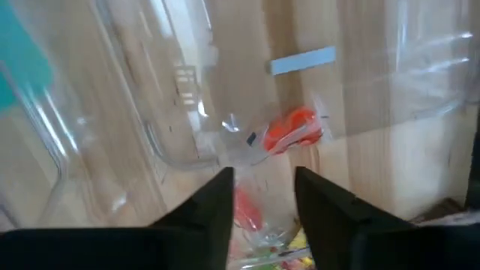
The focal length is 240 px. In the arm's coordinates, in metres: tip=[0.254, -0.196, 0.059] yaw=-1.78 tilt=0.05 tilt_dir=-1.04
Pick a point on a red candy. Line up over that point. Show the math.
Red candy: at (294, 127)
Spot straight below the gripper: (255, 129)
Error right in the image ≈ 0.028 m
Error up in the image ≈ 0.002 m
Image right, in the arm's axes = (cos(yaw), sin(yaw)) = (cos(-1.78), sin(-1.78)) = (-0.208, -0.978)
Image up, in the arm's axes = (-sin(yaw), cos(yaw)) = (0.978, -0.208)
Move = error right * image right + error up * image up = 0.028 * (-0.208, -0.978) + 0.002 * (0.978, -0.208) = (-0.004, -0.028) m
New position = tip + move = (0.254, -0.196) + (-0.004, -0.028) = (0.250, -0.224) m
Length of the move = sqrt((-0.004)^2 + (-0.028)^2) = 0.028 m
Lined up before moving (within 0.02 m)? 0.028 >= 0.02, so no
